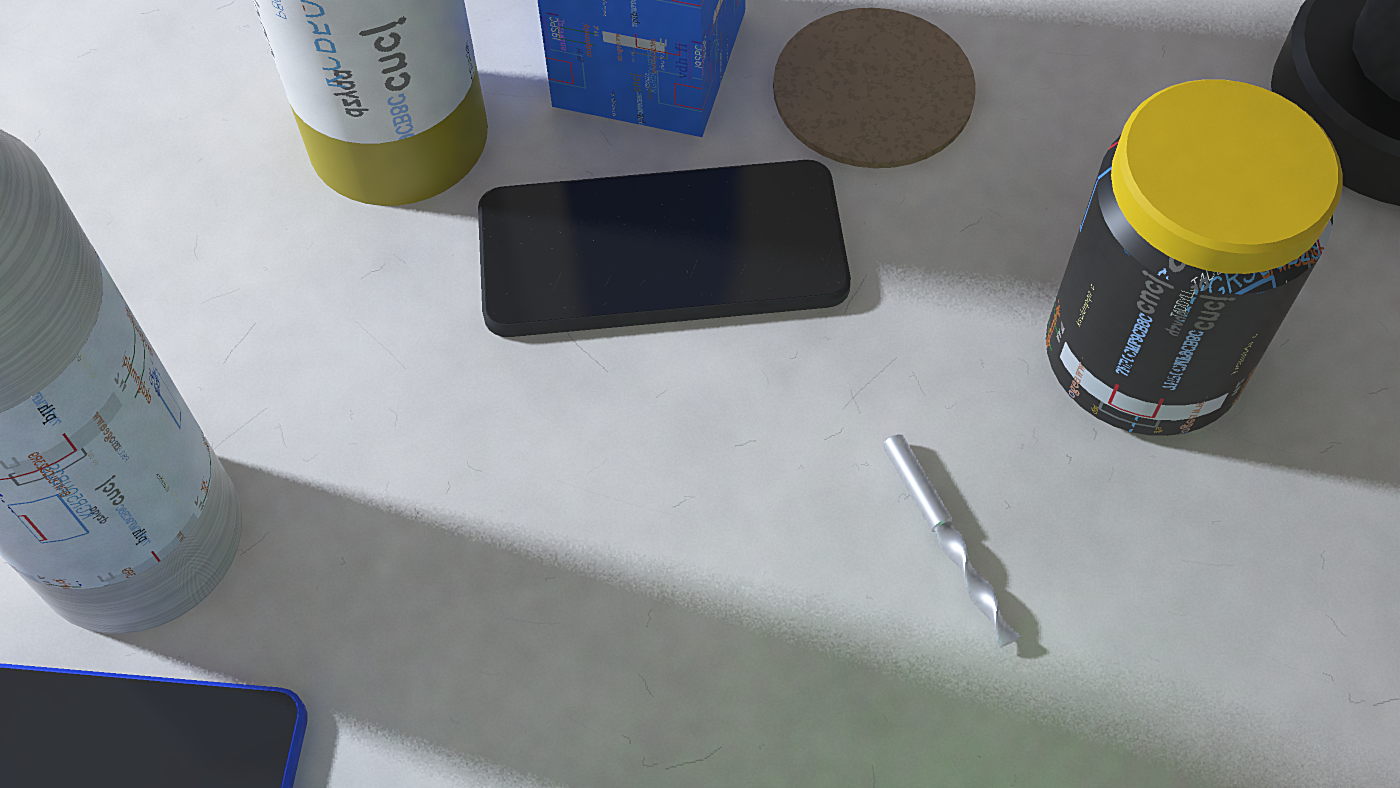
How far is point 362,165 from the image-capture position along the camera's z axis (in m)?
0.619

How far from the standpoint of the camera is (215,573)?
0.553m

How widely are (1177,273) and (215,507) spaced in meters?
0.330

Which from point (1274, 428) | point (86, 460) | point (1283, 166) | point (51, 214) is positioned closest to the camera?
point (51, 214)

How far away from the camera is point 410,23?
562mm

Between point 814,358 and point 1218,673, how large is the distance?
18.5cm

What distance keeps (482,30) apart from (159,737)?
0.332 meters

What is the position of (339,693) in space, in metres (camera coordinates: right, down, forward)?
(-0.124, 0.103, 0.537)

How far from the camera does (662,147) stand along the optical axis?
65.5 centimetres

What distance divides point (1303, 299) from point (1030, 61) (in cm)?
15.5

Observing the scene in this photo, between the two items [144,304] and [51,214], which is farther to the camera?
[144,304]

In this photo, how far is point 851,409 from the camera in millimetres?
591

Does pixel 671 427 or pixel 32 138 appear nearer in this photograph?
pixel 671 427

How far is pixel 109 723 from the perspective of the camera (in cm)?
52.4

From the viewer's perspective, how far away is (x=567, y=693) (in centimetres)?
53.6

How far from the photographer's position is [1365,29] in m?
0.620

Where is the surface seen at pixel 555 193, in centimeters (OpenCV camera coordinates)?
(-5.8, -8.1, 63.3)
